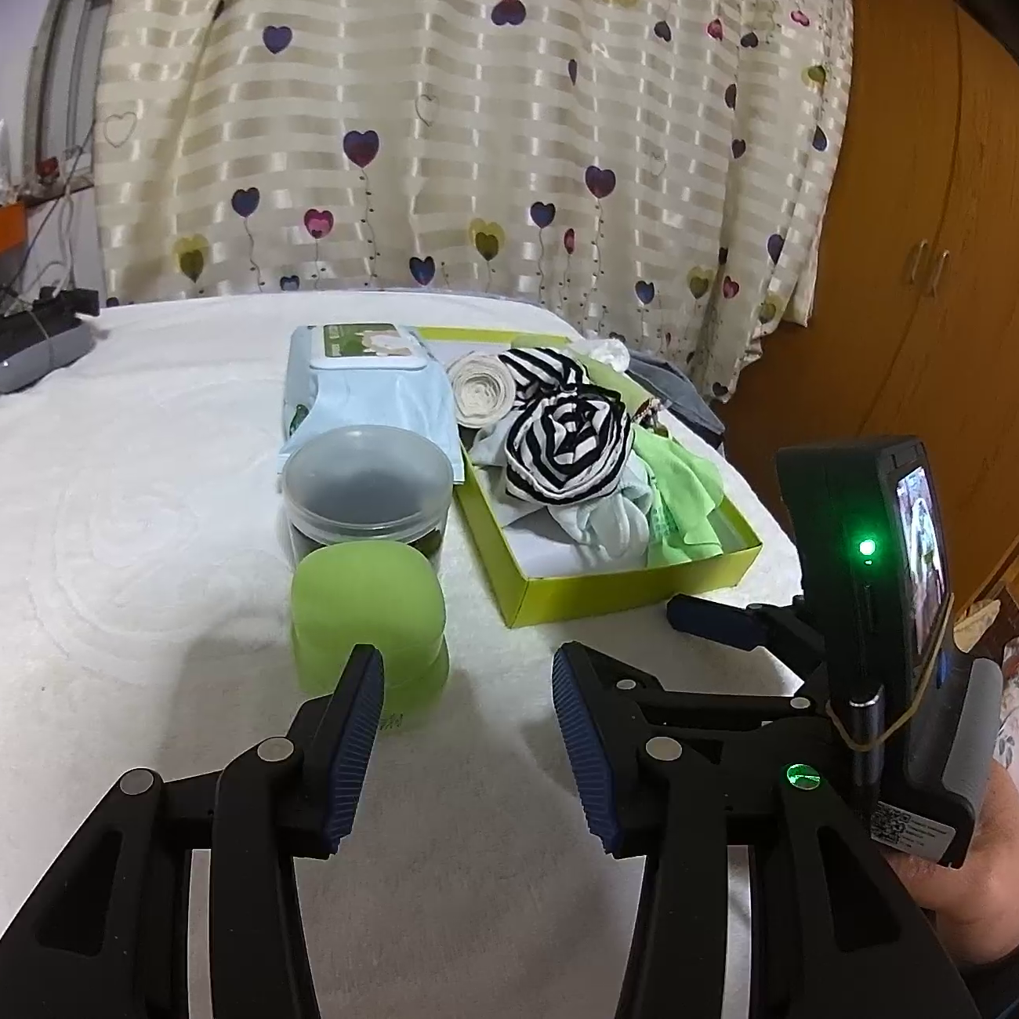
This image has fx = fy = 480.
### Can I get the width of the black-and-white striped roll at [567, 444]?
2.5 inches

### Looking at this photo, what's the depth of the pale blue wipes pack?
9.2 inches

